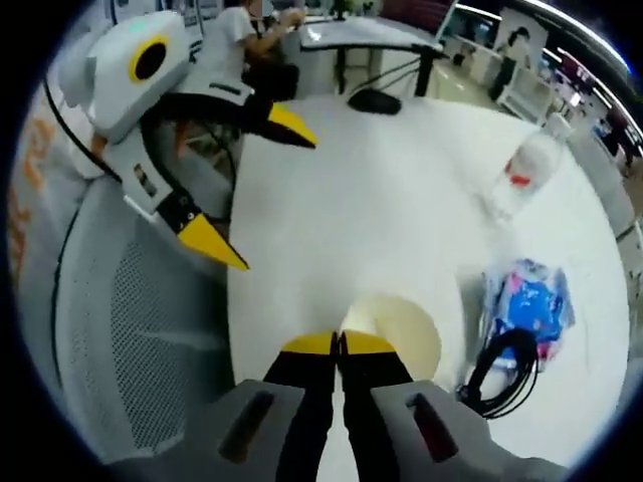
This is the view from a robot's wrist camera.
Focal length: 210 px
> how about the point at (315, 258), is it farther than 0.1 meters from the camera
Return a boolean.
True
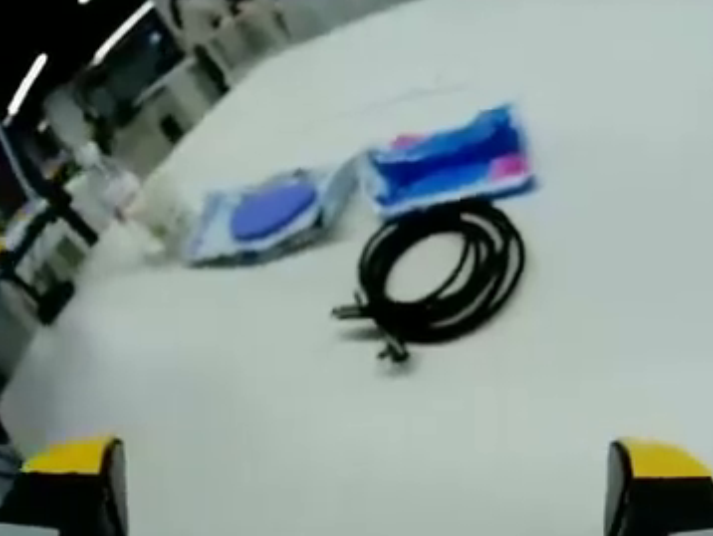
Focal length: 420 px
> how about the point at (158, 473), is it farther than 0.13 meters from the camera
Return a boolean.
True
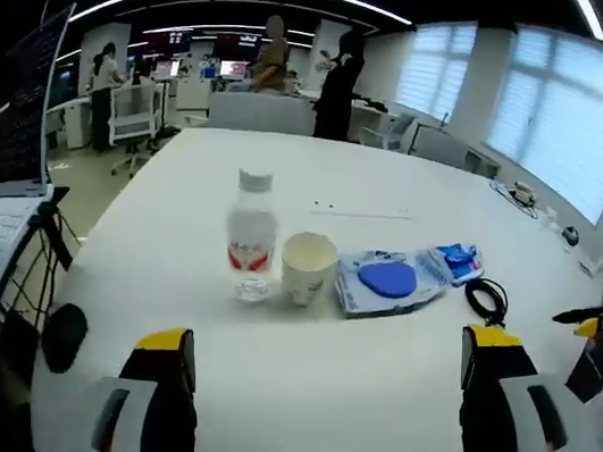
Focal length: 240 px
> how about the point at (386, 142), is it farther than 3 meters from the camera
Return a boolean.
False
